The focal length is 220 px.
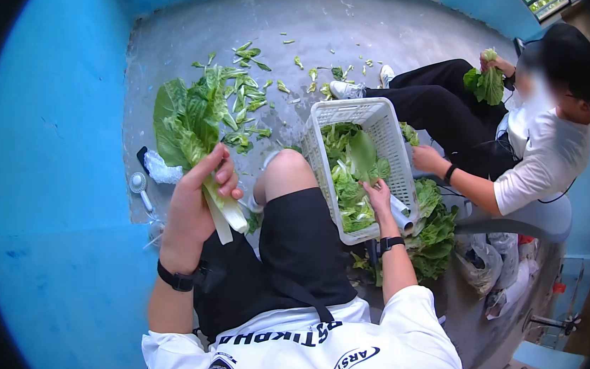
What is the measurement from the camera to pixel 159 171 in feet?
2.824

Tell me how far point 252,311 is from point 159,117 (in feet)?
1.335

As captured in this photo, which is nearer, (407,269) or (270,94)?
(407,269)

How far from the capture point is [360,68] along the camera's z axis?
112.5cm

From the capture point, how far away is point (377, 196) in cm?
56.9

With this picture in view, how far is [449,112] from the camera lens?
0.632 metres

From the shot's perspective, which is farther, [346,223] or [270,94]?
[270,94]

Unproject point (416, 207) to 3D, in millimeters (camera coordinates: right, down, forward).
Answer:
(482, 94, 766)

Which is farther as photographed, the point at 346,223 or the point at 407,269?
the point at 346,223

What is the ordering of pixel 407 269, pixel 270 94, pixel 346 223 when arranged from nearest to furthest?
pixel 407 269 → pixel 346 223 → pixel 270 94

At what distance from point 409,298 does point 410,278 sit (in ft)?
0.303

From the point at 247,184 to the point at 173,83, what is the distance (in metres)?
0.732

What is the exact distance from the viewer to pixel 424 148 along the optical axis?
0.613 meters

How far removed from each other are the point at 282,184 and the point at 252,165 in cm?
60.1

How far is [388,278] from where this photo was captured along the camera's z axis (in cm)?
43.0

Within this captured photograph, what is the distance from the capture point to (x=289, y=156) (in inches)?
17.65

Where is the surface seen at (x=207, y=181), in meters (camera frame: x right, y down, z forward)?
(-0.112, -0.004, 0.264)

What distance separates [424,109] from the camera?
2.307ft

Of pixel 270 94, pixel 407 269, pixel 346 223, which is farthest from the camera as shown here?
pixel 270 94

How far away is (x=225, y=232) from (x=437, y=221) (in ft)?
2.737

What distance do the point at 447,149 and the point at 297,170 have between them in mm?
681

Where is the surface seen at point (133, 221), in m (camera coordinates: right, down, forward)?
(-0.780, 0.176, 0.827)

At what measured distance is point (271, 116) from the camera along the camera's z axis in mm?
1027
